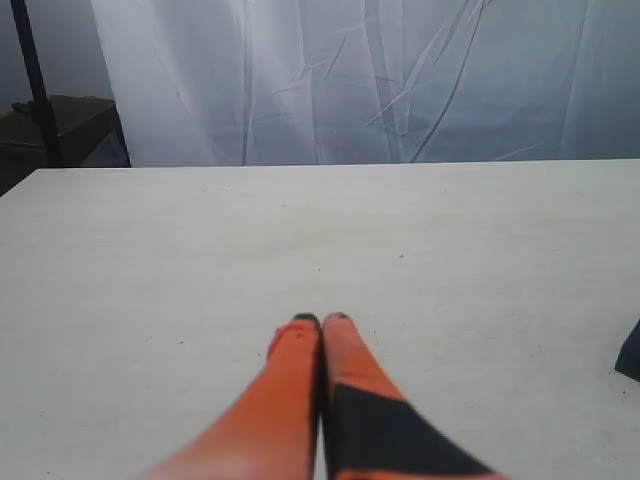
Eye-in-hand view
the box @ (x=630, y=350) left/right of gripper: right
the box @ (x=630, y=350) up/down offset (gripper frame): 13.9 centimetres down
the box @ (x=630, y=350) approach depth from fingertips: 19.5 centimetres
